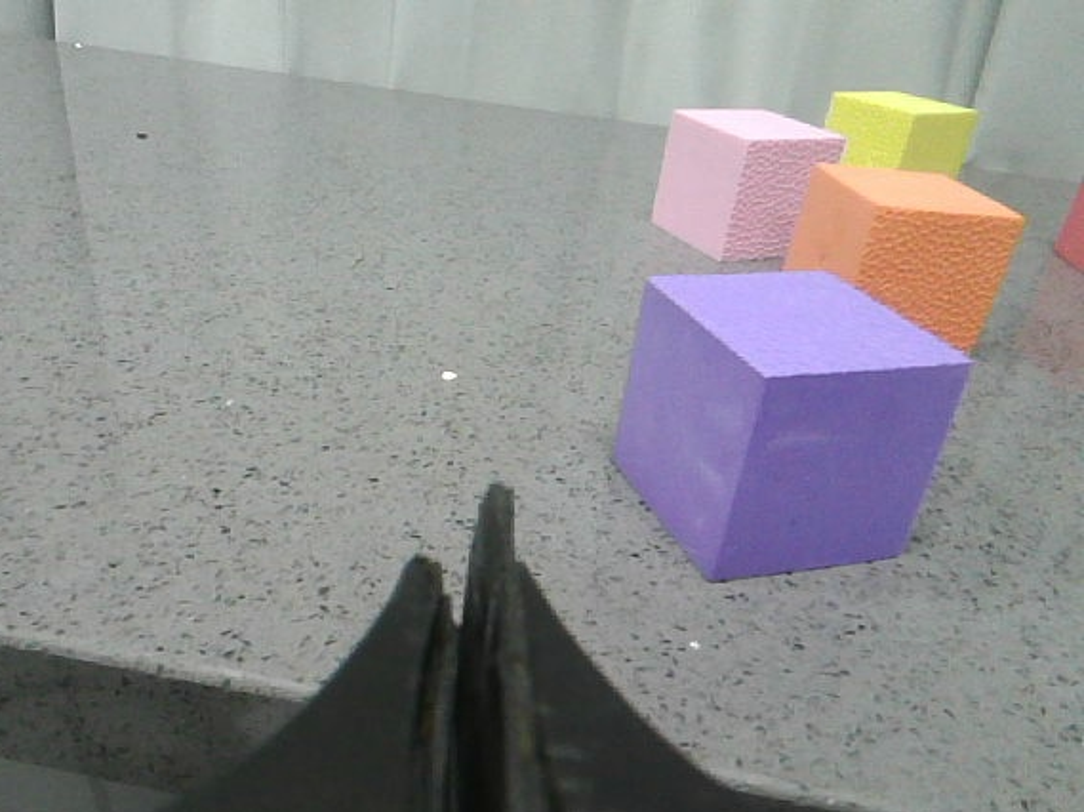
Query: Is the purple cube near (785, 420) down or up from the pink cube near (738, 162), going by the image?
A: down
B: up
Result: A
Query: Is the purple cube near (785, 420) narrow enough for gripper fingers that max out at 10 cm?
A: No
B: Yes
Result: B
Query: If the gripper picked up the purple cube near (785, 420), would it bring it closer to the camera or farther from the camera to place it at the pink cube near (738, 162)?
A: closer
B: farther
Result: B
